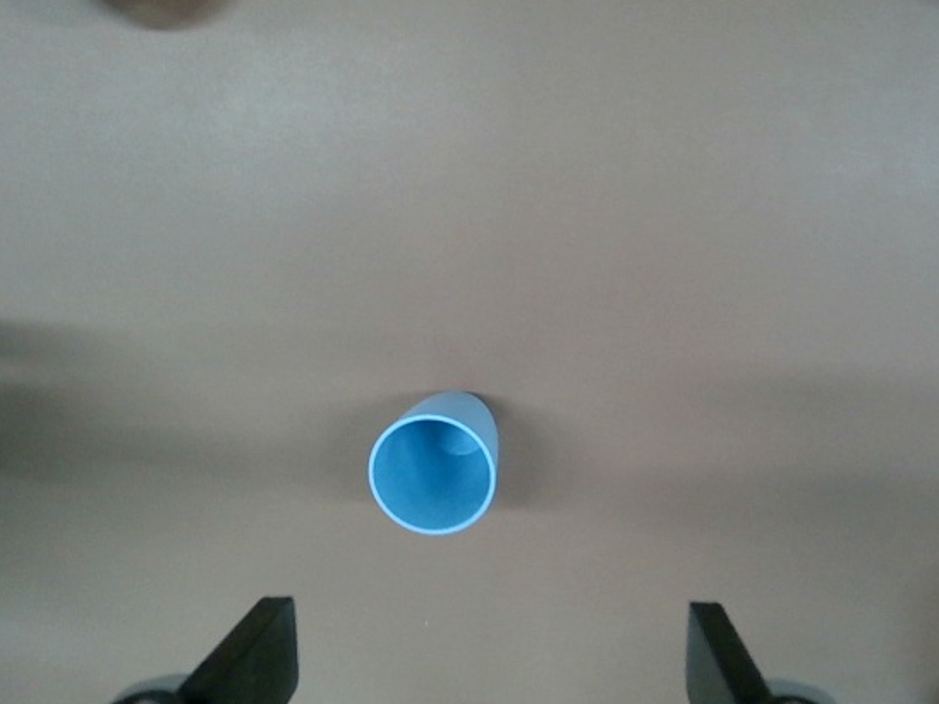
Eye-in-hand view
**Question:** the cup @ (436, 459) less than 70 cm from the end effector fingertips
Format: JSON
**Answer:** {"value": true}

